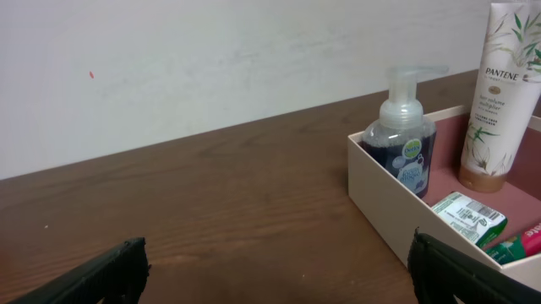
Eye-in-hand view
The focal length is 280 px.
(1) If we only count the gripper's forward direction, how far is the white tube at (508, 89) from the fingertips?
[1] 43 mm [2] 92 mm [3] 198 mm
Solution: 3
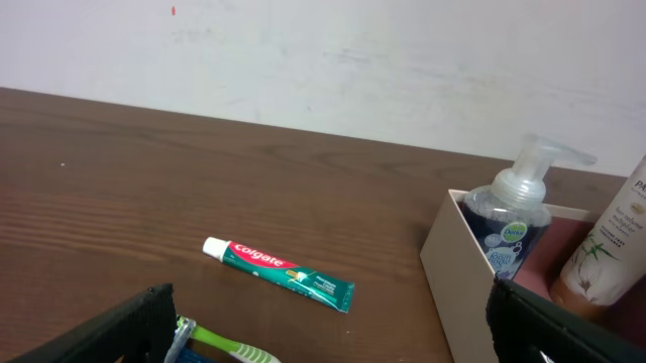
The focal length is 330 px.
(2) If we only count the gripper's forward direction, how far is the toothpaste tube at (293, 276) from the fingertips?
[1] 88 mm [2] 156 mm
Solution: 2
